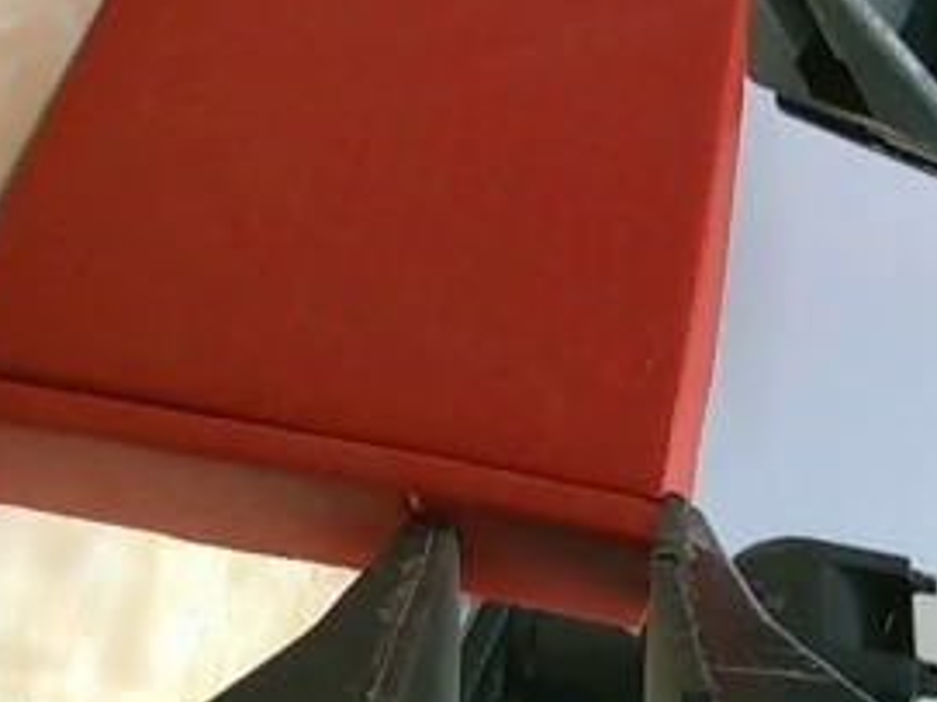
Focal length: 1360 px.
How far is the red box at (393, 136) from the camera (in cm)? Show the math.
Actual size: about 7.7 cm
Opposite edges: (70, 75), (729, 201)
Apparent size = sqrt((729 - 70)^2 + (201 - 75)^2) = 671 px
Distance from the camera = focal length * actual size / apparent size = 1360 * 7.7 / 671 = 15.6 cm
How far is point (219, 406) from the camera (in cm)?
13.4
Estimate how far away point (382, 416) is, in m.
0.14
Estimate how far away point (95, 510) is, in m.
0.15
